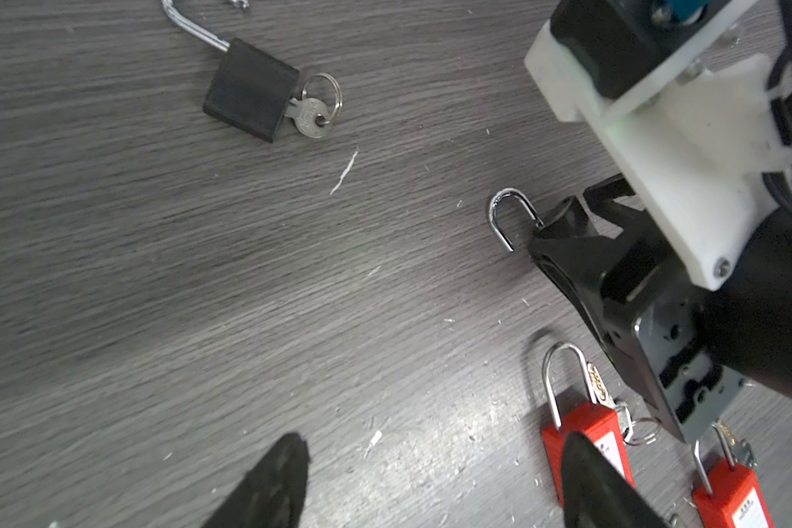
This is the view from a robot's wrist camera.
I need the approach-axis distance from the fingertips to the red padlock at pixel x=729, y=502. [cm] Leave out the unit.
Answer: 8.7
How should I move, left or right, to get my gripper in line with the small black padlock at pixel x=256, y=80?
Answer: left
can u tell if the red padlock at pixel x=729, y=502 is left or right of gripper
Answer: right
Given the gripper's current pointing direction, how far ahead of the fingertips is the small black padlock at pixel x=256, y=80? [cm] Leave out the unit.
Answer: 11.0
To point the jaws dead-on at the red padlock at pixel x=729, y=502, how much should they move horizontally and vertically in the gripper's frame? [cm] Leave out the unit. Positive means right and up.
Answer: 19.1, -16.6
